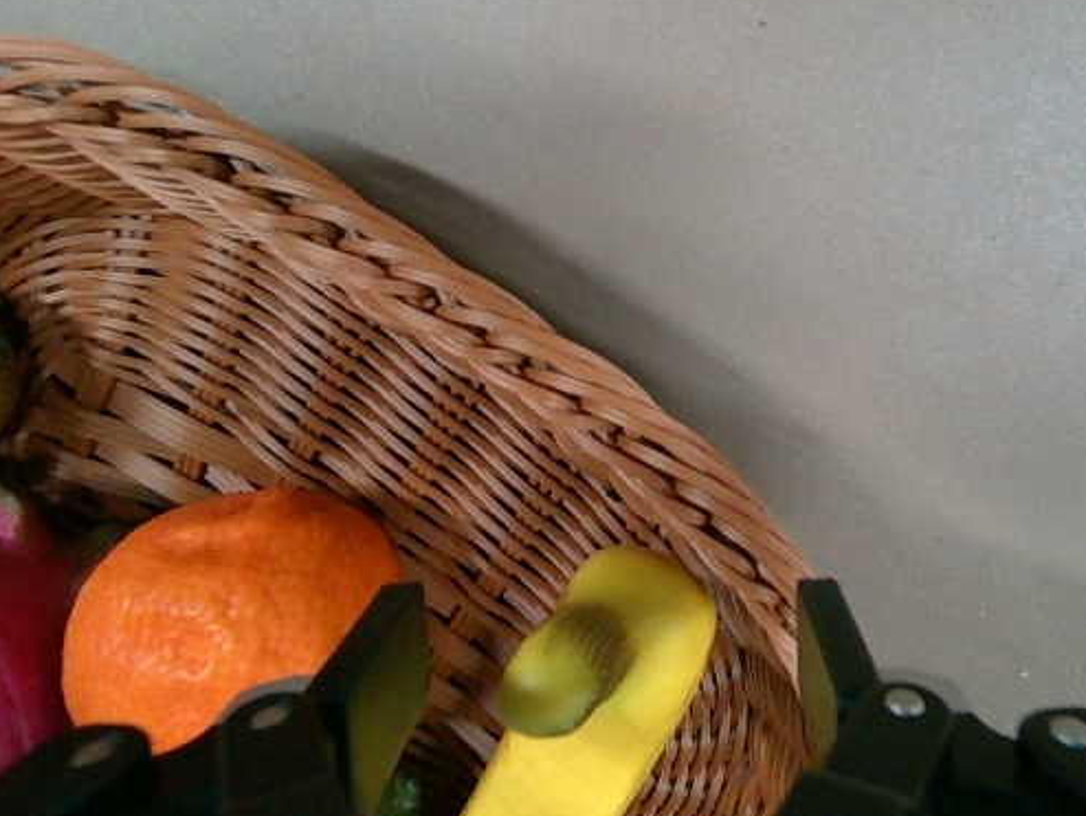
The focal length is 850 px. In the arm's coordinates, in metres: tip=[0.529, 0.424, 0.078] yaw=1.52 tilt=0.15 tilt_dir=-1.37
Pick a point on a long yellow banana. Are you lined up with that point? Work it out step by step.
Long yellow banana: pixel (601, 682)
Going straight down, the gripper lands at: (611, 616)
Gap right in the image ≈ 0.004 m
Gap up in the image ≈ 0.004 m
Image right, in the arm's axes = (cos(yaw), sin(yaw)) = (cos(1.52), sin(1.52)) = (0.051, 0.999)
Image up, in the arm's axes = (-sin(yaw), cos(yaw)) = (-0.999, 0.051)
Move = gap right × image right + gap up × image up = 0.004 × (0.051, 0.999) + 0.004 × (-0.999, 0.051) = (-0.004, 0.004) m
Target = tip + move = (0.529, 0.424) + (-0.004, 0.004) = (0.525, 0.428) m
Length of the move = √((-0.004)² + 0.004²) = 0.006 m
Lined up (within 0.02 m)? 0.006 < 0.02, so yes
